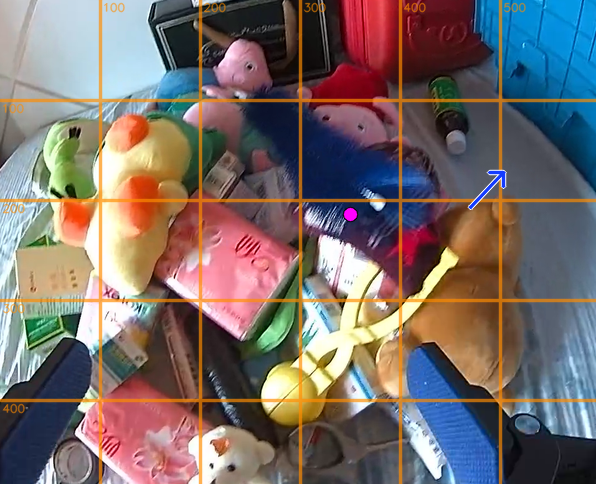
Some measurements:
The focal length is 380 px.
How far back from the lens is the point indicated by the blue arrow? about 45.8cm
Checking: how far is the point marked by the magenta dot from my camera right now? about 23.1cm
